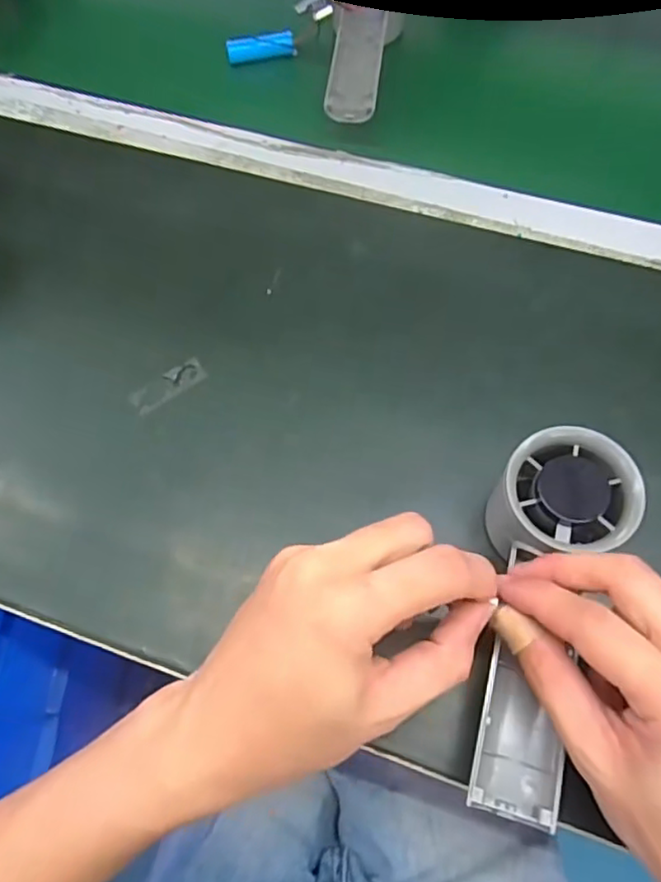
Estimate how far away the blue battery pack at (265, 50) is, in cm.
47.5
